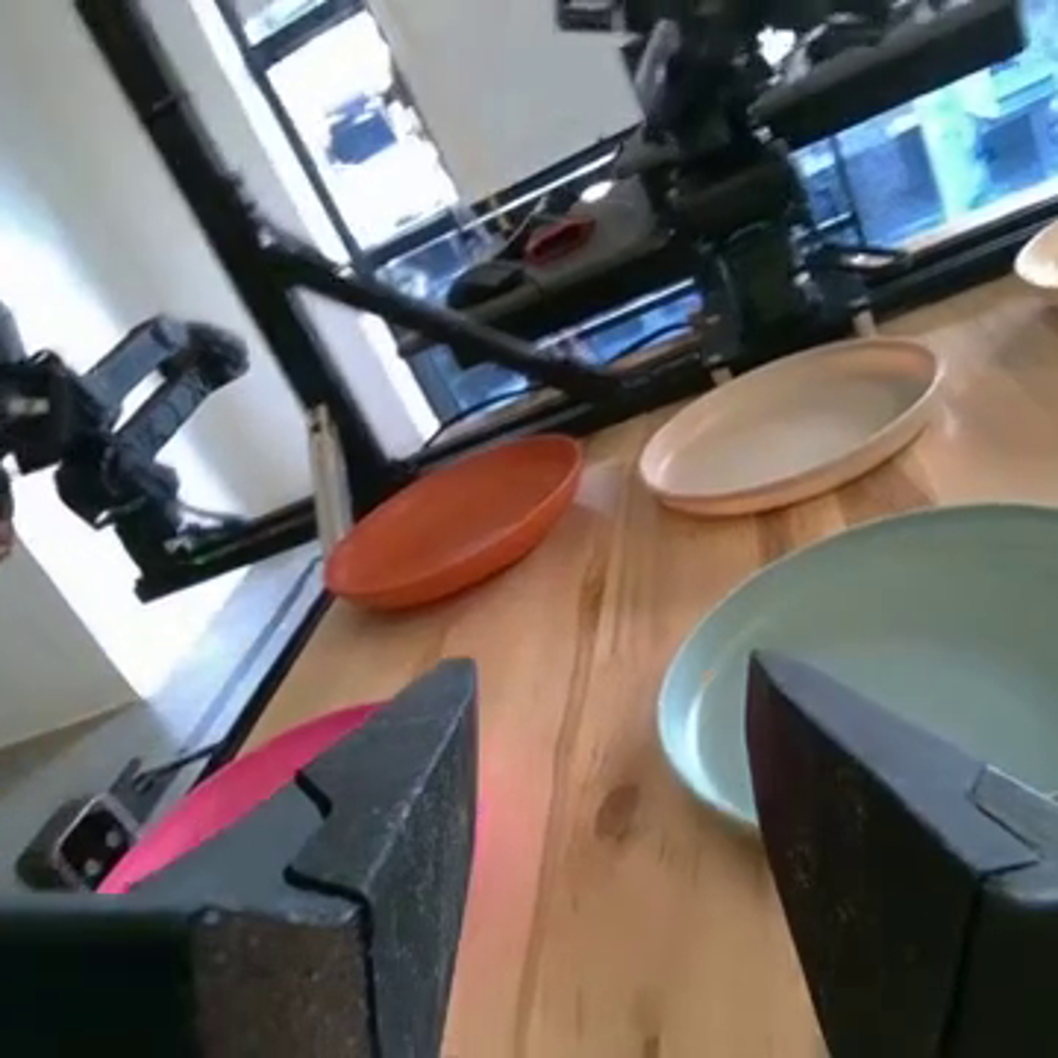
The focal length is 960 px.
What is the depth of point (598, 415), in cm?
76.4
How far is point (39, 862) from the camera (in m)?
0.42
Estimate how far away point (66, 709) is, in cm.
319.4
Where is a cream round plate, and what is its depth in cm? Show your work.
Pixel: (815, 415)
Edges: (645, 478), (938, 381)
Size in the image = √((938 − 645)² + (478 − 381)²) = 309 px
Actual size ≈ 18.0 cm
Depth = focal length × actual size / size in the image = 960 × 18.0 / 309 = 55.9 cm
